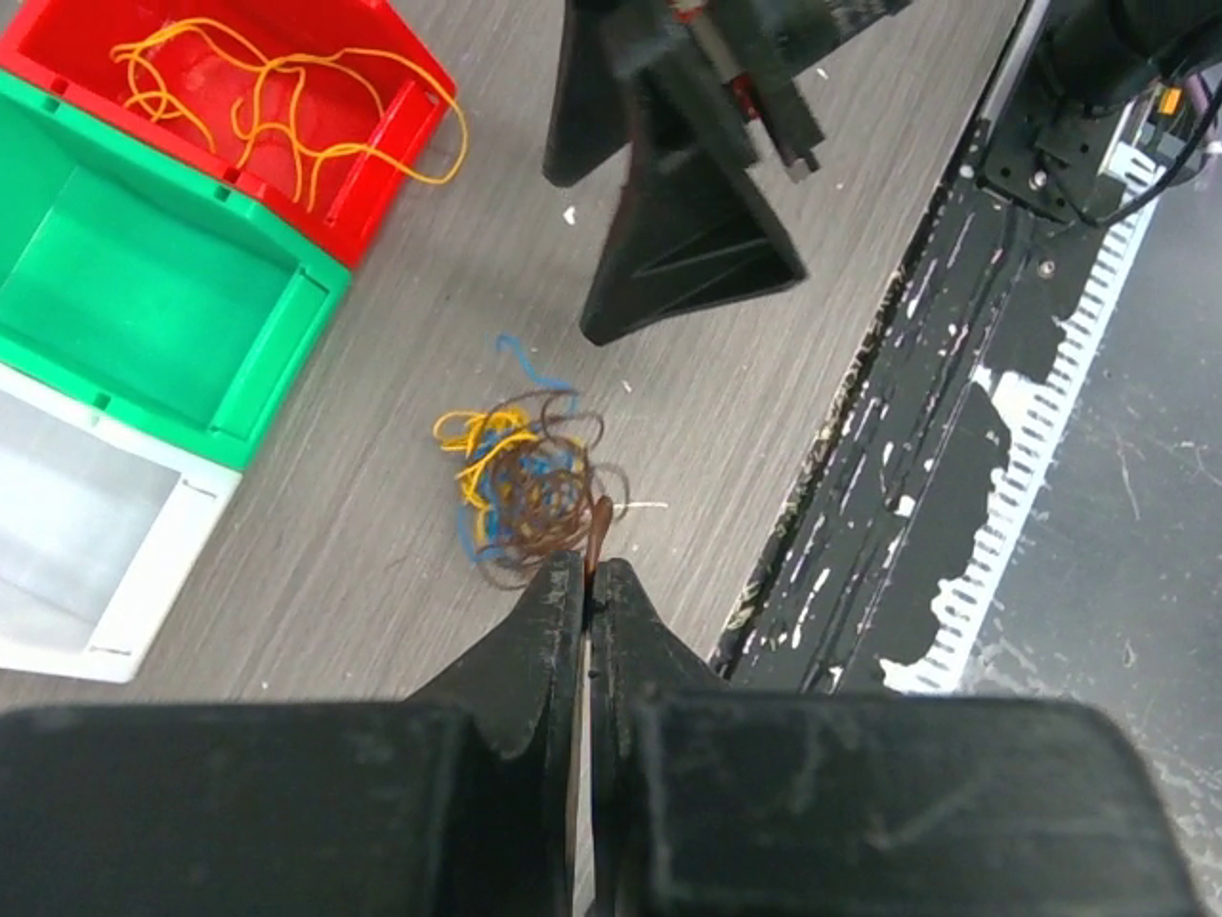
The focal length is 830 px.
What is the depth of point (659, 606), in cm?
47.8
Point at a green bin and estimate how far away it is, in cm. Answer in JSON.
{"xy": [63, 247], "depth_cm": 45.1}
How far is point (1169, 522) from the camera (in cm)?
51.3
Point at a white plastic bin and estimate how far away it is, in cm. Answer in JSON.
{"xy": [2, 516], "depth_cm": 44.0}
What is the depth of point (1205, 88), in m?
0.53
